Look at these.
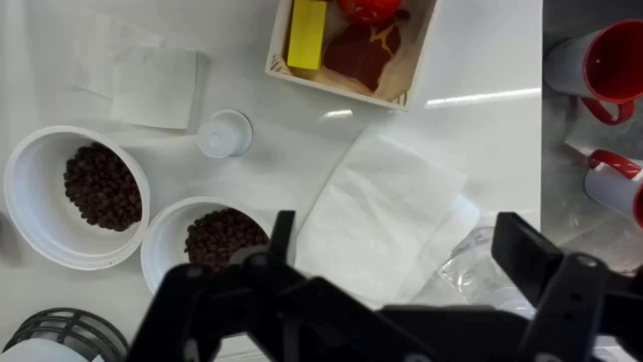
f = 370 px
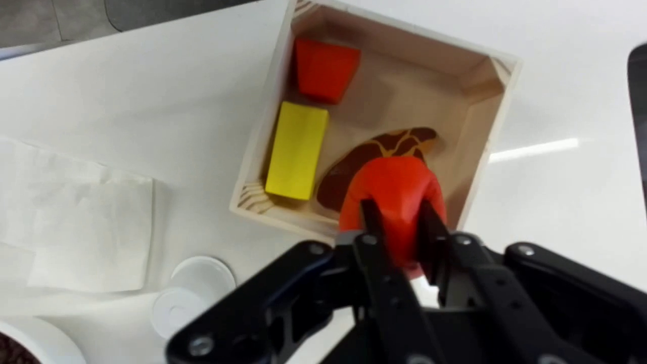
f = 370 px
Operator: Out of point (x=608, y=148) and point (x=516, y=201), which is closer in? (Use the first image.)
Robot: point (x=516, y=201)
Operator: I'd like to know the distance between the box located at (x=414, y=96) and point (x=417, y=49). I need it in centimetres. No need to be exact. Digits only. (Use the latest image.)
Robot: 4
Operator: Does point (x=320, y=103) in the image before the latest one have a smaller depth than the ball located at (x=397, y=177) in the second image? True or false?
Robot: False.
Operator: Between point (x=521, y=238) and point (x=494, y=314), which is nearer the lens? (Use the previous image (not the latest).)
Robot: point (x=494, y=314)
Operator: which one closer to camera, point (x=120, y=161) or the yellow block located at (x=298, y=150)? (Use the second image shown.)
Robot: yellow block located at (x=298, y=150)
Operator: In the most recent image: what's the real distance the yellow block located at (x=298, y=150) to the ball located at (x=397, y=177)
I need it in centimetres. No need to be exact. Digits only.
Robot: 9
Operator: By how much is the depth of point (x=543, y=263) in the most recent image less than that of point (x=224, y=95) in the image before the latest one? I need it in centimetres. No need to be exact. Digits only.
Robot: 28
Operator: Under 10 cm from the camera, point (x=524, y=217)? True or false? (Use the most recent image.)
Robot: False.
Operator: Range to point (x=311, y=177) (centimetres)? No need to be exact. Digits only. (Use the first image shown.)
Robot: 41
